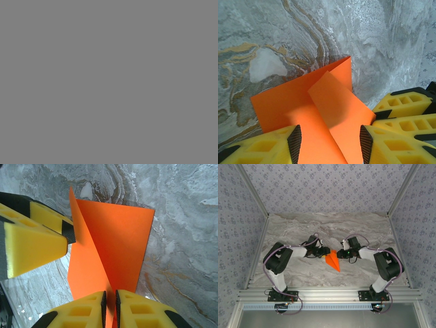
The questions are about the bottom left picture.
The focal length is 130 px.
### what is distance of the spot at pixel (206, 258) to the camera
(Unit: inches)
3.1 in

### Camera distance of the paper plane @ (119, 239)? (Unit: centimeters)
11.6 cm

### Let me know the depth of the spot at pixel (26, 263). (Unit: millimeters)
85 mm

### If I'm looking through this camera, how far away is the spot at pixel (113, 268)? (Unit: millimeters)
119 mm

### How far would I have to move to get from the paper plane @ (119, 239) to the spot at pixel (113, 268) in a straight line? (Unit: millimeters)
27 mm

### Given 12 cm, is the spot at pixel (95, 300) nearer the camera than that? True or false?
true

